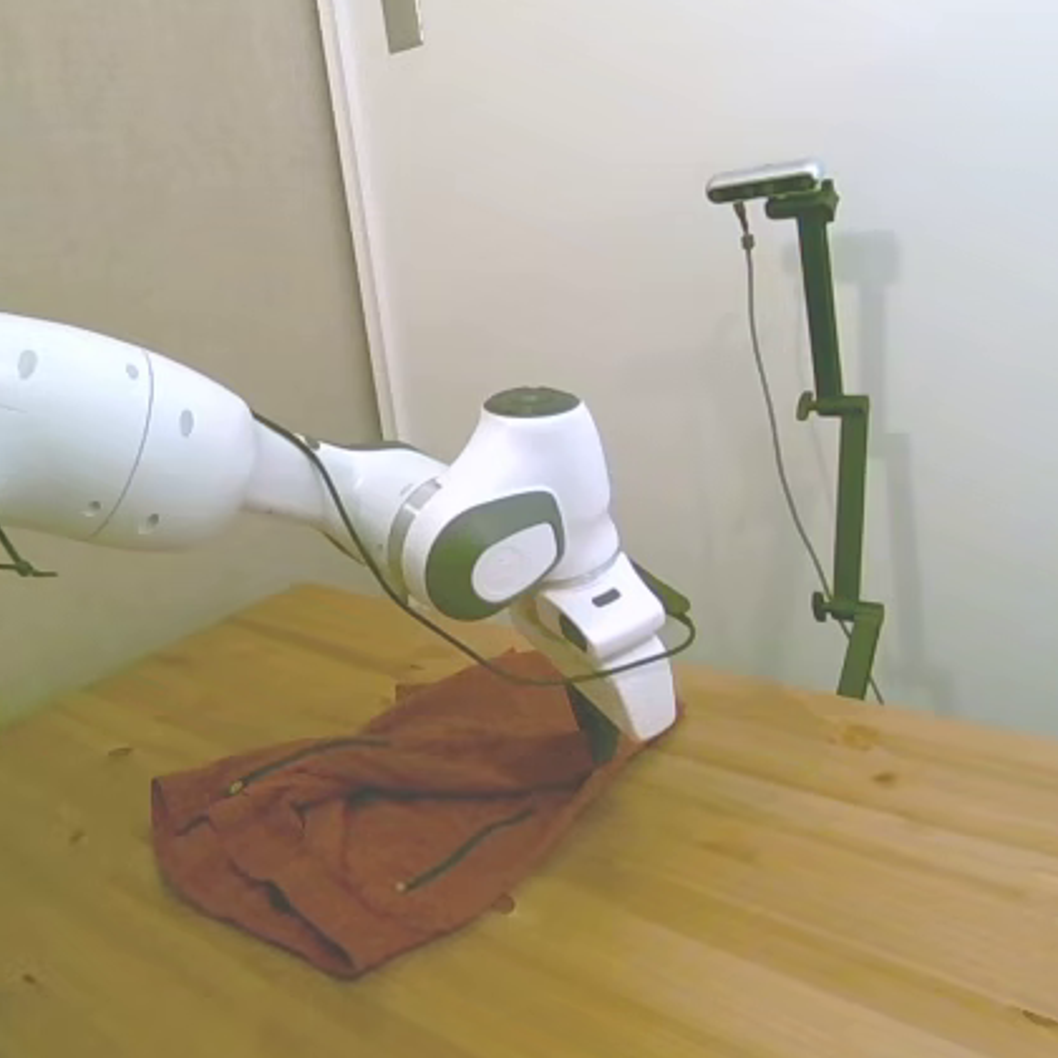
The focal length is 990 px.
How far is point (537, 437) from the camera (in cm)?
66.9
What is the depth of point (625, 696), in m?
0.703
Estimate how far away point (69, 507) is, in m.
0.485
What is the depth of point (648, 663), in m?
0.706
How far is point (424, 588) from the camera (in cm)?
65.4
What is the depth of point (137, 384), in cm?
49.4
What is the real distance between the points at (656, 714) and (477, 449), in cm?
23.5
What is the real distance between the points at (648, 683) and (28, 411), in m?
0.456
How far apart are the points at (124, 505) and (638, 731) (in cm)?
41.0
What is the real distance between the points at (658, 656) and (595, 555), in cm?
8.4
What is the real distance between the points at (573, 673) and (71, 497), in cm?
44.6
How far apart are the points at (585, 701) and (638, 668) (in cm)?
12.3
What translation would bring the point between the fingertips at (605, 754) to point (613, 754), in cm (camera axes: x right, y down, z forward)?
0.5, -0.3, -0.9
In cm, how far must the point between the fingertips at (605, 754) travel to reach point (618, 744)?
2.0
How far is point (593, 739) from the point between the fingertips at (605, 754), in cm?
3.0
